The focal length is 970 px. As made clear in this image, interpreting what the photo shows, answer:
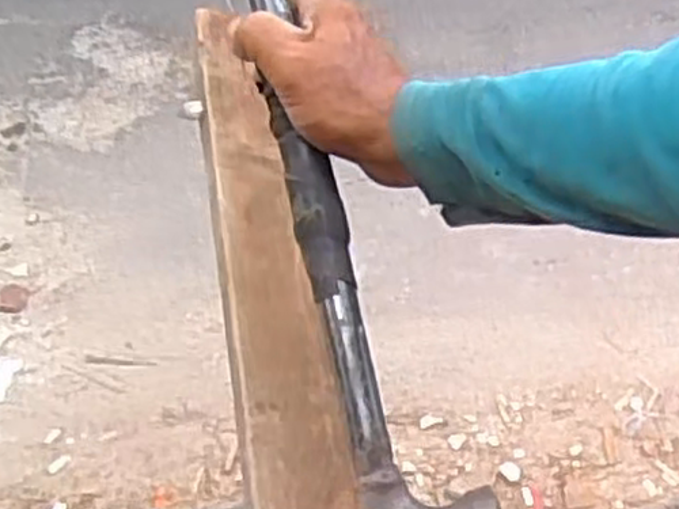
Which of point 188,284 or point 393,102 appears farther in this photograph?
point 188,284

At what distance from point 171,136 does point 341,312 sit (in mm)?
1459

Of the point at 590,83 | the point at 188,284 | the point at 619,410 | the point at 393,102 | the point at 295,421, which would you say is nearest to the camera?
the point at 590,83

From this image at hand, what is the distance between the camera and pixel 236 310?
1.908 feet

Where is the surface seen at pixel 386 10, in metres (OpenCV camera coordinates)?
(0.098, -0.508, 2.028)

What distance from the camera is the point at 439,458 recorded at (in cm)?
144.6

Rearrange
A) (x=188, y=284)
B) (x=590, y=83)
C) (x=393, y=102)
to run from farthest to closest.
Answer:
1. (x=188, y=284)
2. (x=393, y=102)
3. (x=590, y=83)

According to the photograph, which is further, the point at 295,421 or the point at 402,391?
the point at 402,391

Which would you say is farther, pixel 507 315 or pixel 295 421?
pixel 507 315

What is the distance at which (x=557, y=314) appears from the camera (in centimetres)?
162.9

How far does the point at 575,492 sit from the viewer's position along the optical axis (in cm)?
140.6

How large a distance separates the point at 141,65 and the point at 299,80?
1.642 metres

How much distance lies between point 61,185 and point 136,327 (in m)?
0.363

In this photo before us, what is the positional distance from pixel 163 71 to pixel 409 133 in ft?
5.422

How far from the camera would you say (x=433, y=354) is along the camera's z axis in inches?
61.91

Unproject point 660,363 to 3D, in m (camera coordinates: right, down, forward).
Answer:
(0.532, 0.180, 1.578)

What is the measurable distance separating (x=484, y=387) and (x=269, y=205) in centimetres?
96.2

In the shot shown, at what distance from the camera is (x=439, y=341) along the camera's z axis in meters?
1.591

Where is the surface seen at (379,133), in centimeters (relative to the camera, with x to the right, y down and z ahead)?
(2.0, -6.1, 49.2)

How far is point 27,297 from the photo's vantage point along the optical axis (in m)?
1.626

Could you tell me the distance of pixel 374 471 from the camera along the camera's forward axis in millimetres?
483

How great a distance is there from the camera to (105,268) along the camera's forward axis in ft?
5.470

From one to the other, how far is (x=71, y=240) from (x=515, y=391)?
31.21 inches
